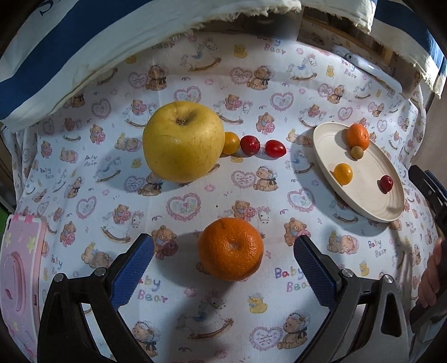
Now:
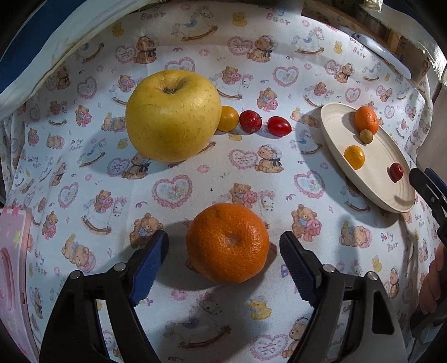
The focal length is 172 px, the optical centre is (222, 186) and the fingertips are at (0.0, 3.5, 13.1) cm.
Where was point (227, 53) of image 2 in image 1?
[229, 82]
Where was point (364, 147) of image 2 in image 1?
[354, 162]
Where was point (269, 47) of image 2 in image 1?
[267, 76]
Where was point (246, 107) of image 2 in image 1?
[246, 131]
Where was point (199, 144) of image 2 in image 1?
[207, 168]
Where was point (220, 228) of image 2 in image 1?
[225, 237]
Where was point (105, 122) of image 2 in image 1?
[119, 141]
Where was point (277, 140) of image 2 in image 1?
[273, 161]
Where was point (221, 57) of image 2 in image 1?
[224, 86]
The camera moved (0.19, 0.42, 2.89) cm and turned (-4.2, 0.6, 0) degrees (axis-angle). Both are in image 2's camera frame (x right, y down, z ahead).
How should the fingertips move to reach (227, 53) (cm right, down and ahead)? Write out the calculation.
In image 1: (229, 82)
Lens distortion: too large to triangulate
Depth by eye ≈ 15.0 cm
Right of the camera ≈ 0.5 cm
Down from the camera ≈ -14.8 cm
From the fingertips = (right, down, depth) − fingertips = (0.5, -14.8, 15.0) − (0.0, 3.5, 13.1) = (0.5, -18.3, 1.9) cm
Between the fingers? no
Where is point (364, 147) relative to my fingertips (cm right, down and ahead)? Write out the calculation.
In image 1: (354, 162)
Lens distortion: too large to triangulate
Depth by eye ≈ 18.7 cm
Right of the camera ≈ 21.2 cm
Down from the camera ≈ -5.9 cm
From the fingertips = (right, down, depth) − fingertips = (21.2, -5.9, 18.7) − (0.0, 3.5, 13.1) = (21.2, -9.4, 5.6) cm
Between the fingers? no
